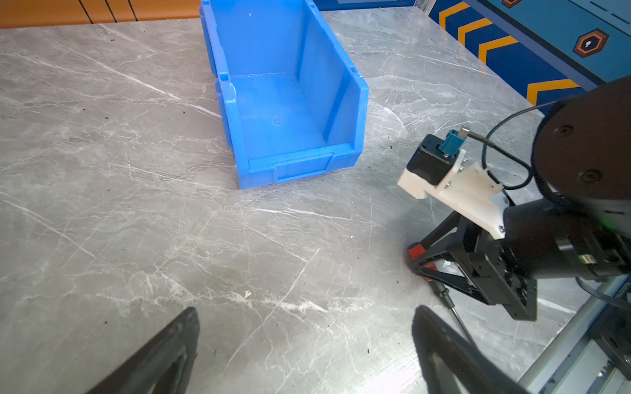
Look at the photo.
**Question:** Depth to the blue bin located at (293, 166), please. Roughly is fine. Tell me briefly.
**Answer:** 261 mm.

**Question:** What is the distance between the camera and the spot at (152, 332)? Roughly is fine. Tell me briefly.
**Answer:** About 203 mm.

**Question:** Quick one: the spot at (225, 82) or the spot at (189, 195), which is farther out from the camera? Answer in a sentence.
**Answer:** My answer is the spot at (189, 195).

**Question:** How much further away from here is the spot at (377, 294) than the spot at (221, 331)? Roughly is fine. Tell me briefly.
**Answer:** 39 mm farther.

**Question:** Work out how far the spot at (114, 282) is from the camera's viewpoint. Roughly is fine. Tell me briefly.
**Answer:** Approximately 218 mm.

**Question:** Say the depth of the spot at (292, 347). Roughly is fine. Tell me briefly.
**Answer:** 215 mm or so.

